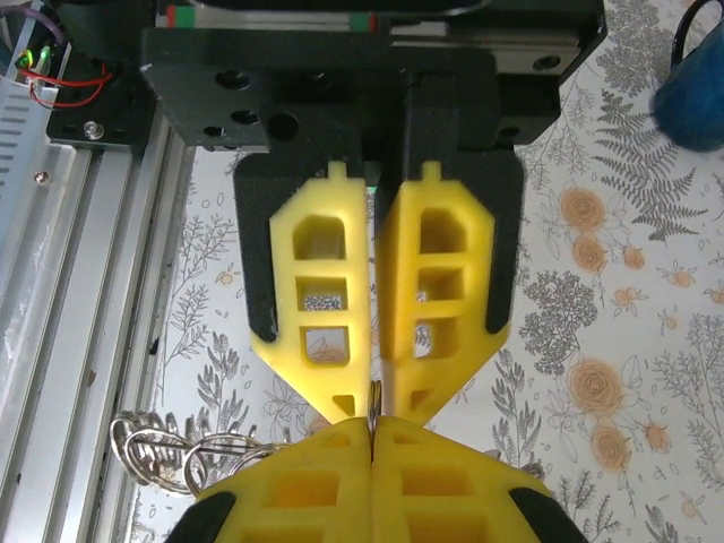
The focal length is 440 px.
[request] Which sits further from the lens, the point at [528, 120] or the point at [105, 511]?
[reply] The point at [105, 511].
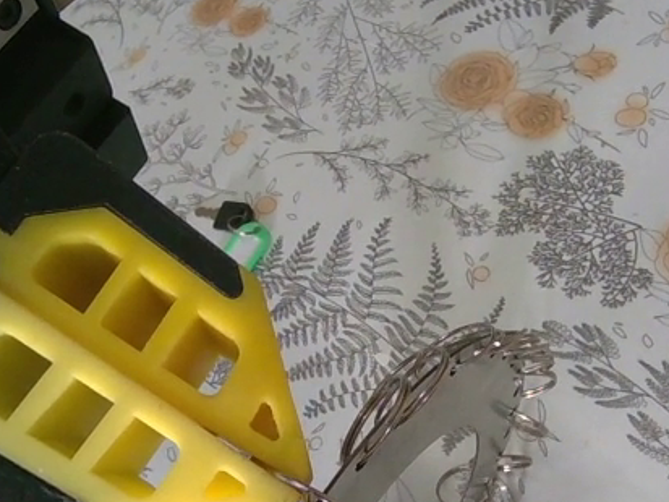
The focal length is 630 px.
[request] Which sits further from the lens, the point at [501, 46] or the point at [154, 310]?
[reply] The point at [501, 46].
